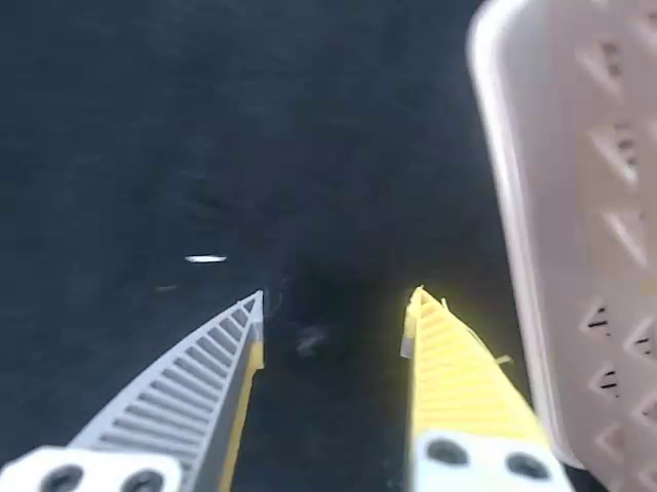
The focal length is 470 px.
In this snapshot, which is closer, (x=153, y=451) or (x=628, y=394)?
(x=153, y=451)

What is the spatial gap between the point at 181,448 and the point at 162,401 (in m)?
0.01

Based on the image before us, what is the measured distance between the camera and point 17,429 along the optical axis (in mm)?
153

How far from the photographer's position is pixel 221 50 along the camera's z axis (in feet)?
0.46

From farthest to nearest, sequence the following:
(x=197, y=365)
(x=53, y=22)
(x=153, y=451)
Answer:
(x=53, y=22)
(x=197, y=365)
(x=153, y=451)

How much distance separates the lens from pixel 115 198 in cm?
14.5

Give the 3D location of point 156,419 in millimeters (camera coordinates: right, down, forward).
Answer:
(-29, 33, 86)

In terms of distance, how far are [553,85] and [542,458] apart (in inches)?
4.20

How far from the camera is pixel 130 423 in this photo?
8.5 cm

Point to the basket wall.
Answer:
(575, 235)

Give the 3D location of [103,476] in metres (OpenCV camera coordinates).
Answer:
(-0.031, 0.035, 0.069)

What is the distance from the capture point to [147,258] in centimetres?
14.8

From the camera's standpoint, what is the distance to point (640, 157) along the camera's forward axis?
12.8cm

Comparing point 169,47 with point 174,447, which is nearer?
point 174,447

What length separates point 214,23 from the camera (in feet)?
0.46

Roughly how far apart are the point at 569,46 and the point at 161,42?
4.64 inches

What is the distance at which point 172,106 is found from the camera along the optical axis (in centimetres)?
14.2

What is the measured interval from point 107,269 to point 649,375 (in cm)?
16.8
